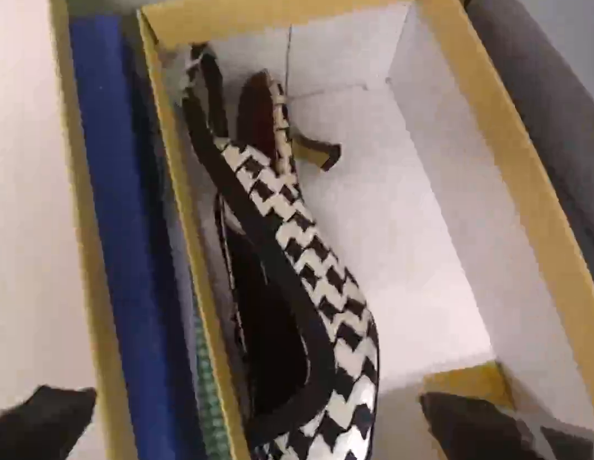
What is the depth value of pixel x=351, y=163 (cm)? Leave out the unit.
32.1
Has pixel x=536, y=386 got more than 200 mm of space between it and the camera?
Yes
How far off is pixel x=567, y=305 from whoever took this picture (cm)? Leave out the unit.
21.4
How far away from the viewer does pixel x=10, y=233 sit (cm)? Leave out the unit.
19.4
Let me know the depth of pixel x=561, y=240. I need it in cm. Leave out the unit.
20.7
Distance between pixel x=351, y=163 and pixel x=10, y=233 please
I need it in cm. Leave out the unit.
19.4
